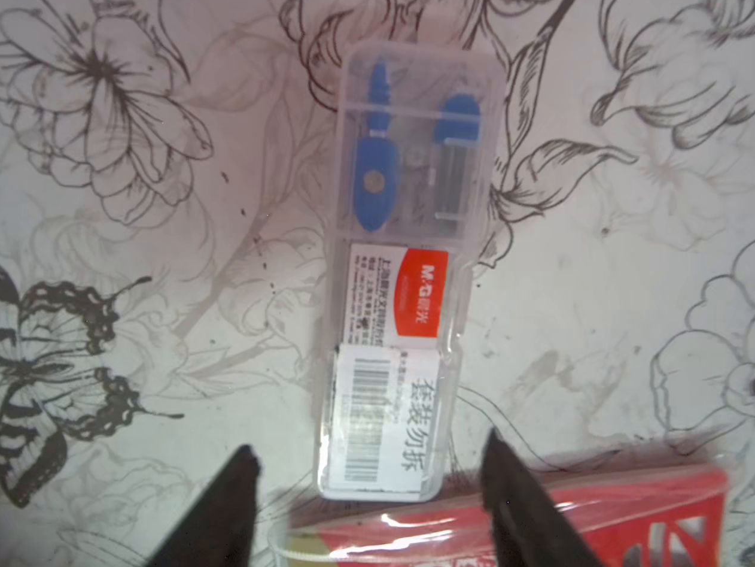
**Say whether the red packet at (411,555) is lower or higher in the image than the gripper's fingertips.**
Lower

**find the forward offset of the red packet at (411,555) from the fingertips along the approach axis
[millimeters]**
21 millimeters

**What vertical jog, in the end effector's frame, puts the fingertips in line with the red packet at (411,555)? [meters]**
Down by 0.075 meters

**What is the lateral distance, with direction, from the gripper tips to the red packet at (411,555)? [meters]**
Right by 0.016 meters

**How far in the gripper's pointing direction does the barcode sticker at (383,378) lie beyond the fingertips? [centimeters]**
2.8 centimeters

